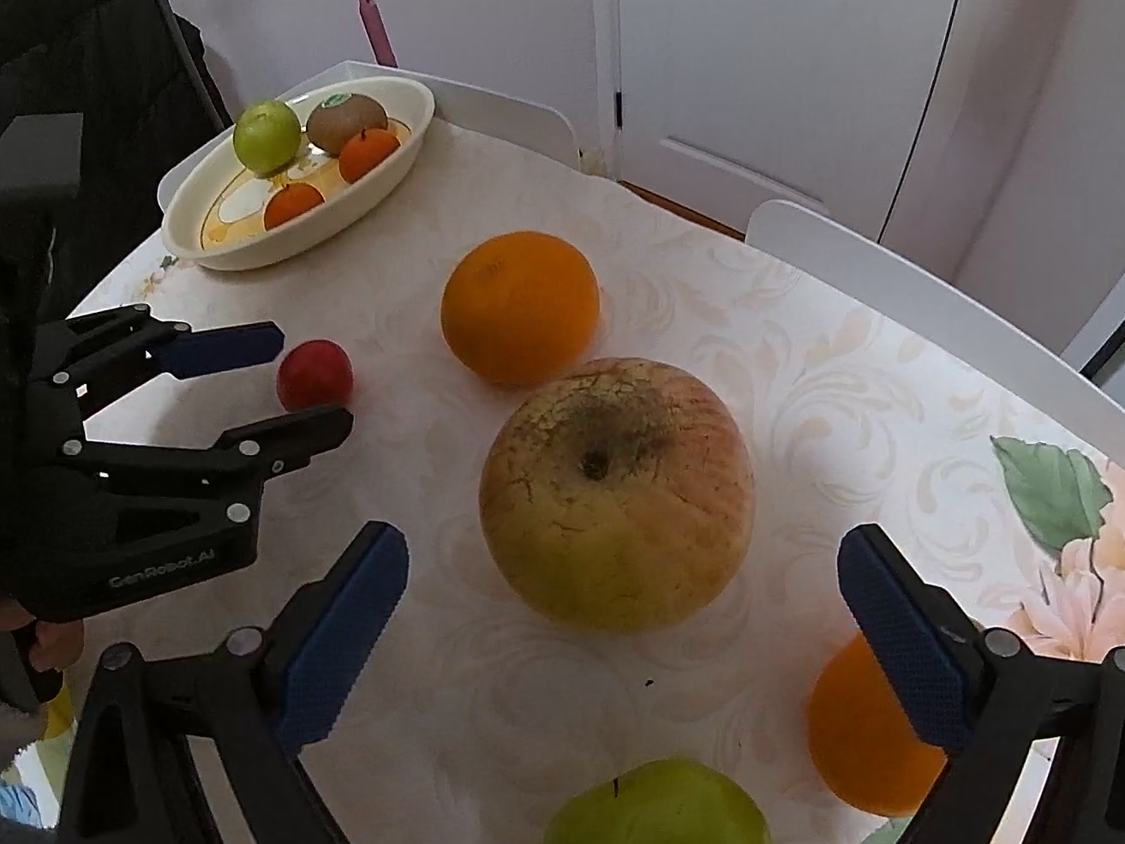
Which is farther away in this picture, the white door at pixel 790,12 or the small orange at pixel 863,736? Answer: the white door
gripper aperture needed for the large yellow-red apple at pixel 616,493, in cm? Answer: 6.5 centimeters
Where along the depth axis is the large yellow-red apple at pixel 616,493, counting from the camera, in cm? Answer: 10.9 centimeters
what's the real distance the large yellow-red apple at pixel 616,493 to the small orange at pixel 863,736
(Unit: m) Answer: 0.086 meters
